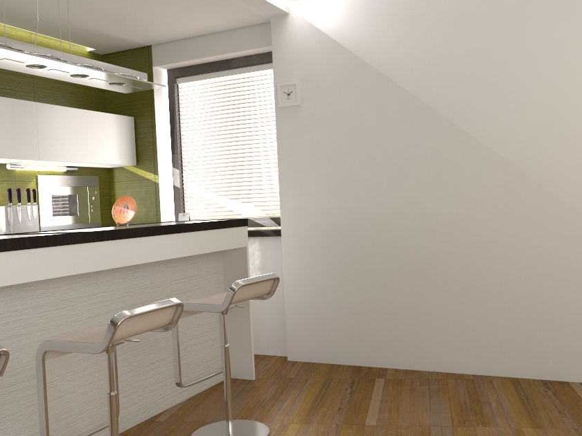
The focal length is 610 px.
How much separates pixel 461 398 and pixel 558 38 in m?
2.32

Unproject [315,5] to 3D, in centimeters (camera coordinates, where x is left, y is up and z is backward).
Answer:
(-18, 159, -456)

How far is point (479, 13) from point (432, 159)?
1.00 metres

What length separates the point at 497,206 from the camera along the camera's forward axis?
4.04m

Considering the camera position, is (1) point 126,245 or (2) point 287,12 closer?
(1) point 126,245

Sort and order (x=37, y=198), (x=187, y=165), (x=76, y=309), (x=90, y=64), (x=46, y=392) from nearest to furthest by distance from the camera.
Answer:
1. (x=46, y=392)
2. (x=76, y=309)
3. (x=90, y=64)
4. (x=37, y=198)
5. (x=187, y=165)

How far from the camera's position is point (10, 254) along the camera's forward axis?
2595mm

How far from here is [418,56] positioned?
4.23 m

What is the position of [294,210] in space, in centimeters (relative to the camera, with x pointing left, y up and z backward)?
(-2, 6, -471)

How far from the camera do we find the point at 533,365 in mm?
3975

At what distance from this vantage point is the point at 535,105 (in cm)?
390

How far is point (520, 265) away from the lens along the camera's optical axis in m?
3.99

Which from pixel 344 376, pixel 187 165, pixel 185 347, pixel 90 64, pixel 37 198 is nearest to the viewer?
pixel 90 64

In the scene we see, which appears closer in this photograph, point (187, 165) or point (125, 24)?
point (125, 24)

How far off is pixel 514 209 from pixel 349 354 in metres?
1.59

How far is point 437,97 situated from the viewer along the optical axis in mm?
4182

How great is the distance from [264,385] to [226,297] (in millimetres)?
1380

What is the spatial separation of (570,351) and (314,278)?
183 centimetres

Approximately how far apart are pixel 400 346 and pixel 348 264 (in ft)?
2.29

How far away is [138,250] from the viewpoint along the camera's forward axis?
3298 mm

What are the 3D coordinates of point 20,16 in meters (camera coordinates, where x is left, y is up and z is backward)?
(1.95, 1.45, -4.47)

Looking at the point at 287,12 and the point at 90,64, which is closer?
the point at 90,64

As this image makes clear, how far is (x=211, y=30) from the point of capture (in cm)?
503
